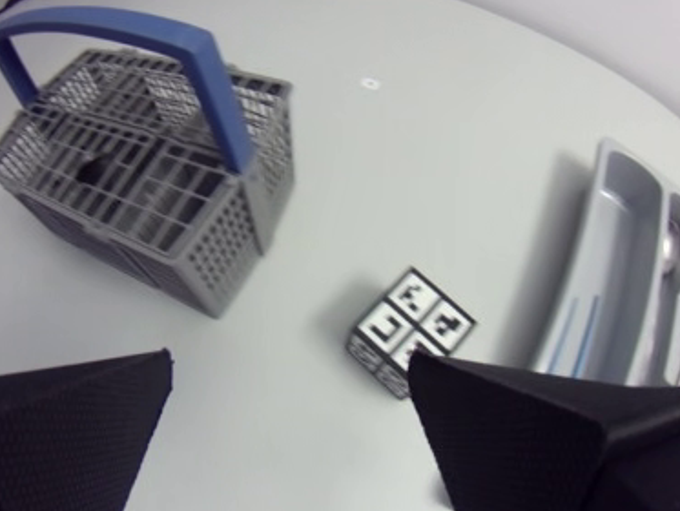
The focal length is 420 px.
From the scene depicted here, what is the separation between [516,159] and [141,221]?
0.35 metres

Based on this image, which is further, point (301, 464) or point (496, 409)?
point (301, 464)

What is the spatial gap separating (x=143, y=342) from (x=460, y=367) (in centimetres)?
28.9

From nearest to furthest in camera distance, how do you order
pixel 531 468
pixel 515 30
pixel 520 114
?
1. pixel 531 468
2. pixel 520 114
3. pixel 515 30

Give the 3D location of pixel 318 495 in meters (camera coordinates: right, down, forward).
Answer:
(-0.012, 0.171, 0.261)

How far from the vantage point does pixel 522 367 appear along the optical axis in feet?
1.00

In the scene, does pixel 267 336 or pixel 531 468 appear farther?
pixel 267 336

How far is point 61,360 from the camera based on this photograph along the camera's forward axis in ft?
0.95

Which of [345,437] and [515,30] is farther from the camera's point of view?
[515,30]

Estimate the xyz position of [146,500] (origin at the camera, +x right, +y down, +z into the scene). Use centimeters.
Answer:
(-14.0, 18.7, 24.8)

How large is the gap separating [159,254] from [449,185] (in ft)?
0.88

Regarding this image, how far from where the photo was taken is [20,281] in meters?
0.32

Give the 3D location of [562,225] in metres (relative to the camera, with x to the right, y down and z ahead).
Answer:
(0.217, -0.029, 0.362)

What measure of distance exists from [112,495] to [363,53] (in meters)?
0.49

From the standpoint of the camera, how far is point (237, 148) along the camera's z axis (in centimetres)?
21.4

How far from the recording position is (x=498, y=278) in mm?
337

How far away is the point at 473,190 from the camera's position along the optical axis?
1.226ft

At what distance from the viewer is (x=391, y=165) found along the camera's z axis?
1.257 feet

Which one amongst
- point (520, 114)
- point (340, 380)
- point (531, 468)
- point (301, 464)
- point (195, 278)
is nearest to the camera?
point (531, 468)

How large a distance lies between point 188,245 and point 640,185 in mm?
420

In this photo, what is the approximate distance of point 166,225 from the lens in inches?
8.46

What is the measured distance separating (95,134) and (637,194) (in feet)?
1.63

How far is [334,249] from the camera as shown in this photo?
13.54 inches
